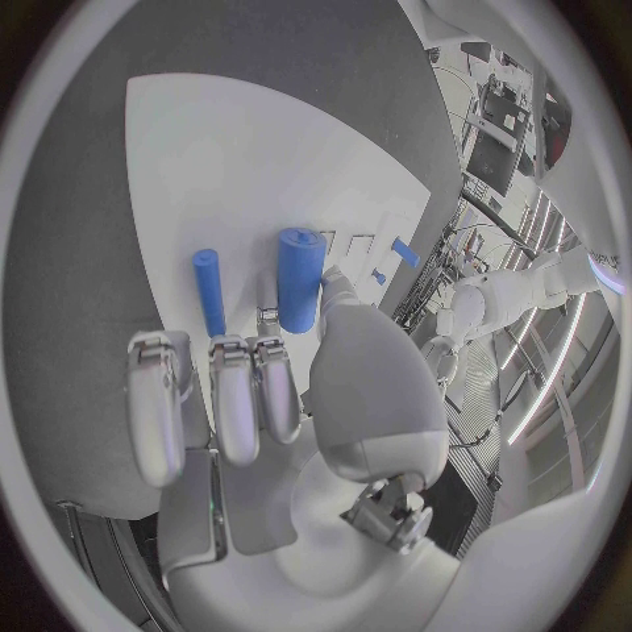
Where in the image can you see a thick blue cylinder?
[299, 275]

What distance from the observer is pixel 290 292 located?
11.9 centimetres

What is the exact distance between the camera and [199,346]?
124mm

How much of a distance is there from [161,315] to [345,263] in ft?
0.509

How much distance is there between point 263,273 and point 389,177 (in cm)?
15.5

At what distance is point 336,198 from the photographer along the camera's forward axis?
13.2 cm

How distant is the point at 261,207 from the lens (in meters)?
0.099

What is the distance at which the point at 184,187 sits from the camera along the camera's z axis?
65 mm

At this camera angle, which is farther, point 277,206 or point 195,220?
point 277,206

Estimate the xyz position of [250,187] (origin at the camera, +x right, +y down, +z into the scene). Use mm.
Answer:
(-34, -59, 88)

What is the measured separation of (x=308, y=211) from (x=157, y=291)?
11.0 centimetres

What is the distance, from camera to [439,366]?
32.1 cm

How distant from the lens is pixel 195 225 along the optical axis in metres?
0.079

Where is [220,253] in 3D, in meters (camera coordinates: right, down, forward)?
(-0.055, -0.031, 0.098)

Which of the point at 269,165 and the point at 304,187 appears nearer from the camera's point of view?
the point at 269,165

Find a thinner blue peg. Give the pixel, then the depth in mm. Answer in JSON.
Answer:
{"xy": [208, 291], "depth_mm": 90}

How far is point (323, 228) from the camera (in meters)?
0.142

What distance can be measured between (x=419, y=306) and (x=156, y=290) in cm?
89.7

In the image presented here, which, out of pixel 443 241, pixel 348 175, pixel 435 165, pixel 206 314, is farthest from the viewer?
pixel 443 241
